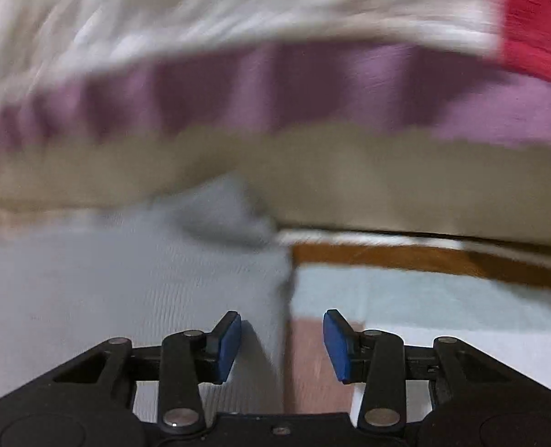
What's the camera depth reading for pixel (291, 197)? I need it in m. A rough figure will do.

approximately 0.22 meters

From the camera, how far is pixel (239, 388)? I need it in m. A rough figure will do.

approximately 0.14 meters

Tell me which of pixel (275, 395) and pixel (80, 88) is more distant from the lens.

pixel (80, 88)

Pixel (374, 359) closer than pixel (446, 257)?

yes

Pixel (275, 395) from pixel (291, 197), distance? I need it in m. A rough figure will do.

approximately 0.12 meters

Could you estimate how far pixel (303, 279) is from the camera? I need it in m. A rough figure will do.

approximately 0.20 meters

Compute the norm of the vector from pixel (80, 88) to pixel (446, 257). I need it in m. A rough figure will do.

approximately 0.26 meters

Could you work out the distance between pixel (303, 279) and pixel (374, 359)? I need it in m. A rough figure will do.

approximately 0.12 meters

